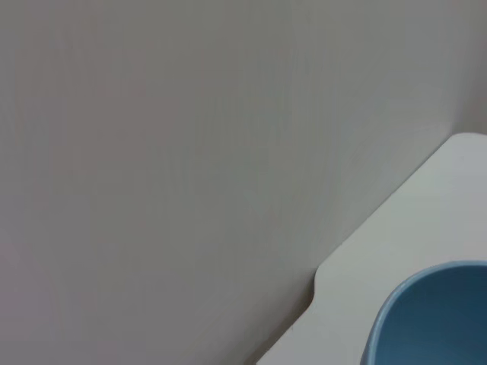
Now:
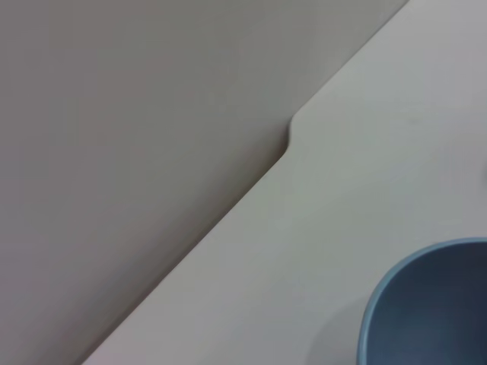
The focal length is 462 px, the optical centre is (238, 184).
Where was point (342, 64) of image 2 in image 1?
[360, 222]
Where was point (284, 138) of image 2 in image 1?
[309, 290]
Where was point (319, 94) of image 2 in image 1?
[340, 250]
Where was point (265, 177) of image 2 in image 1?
[290, 330]
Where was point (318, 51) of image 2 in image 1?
[340, 214]
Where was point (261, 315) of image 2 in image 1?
out of view
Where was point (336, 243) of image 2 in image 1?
out of view
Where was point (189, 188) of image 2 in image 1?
[222, 339]
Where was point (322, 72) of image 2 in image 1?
[343, 230]
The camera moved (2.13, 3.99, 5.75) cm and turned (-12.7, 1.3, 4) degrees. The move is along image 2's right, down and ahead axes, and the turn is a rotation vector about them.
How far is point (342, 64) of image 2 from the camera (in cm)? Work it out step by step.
Same point in image 1: (360, 222)
Lens distortion: small
With the camera's turn undone = (360, 222) rotated by (12.7, -1.3, -4) degrees = (349, 111)
Parallax in y = 111 - 64 = 47 px
Pixels from centre = 111 - 184 = -73 px
Depth = (focal length · move down - pixels from centre · move ahead) / parallax = (462 · 3.99 - (-73) · 5.75) / 47 = (1843.38 - (-419.75)) / 47 = 2263.13 / 47 = 48.2 cm
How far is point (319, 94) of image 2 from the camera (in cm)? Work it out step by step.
Same point in image 1: (340, 250)
Lens distortion: small
With the camera's turn undone = (340, 250) rotated by (12.7, -1.3, -4) degrees = (329, 140)
Parallax in y = 140 - 94 = 46 px
Pixels from centre = 140 - 184 = -44 px
Depth = (focal length · move down - pixels from centre · move ahead) / parallax = (462 · 3.99 - (-44) · 5.75) / 46 = (1843.38 - (-253)) / 46 = 2096.38 / 46 = 45.6 cm
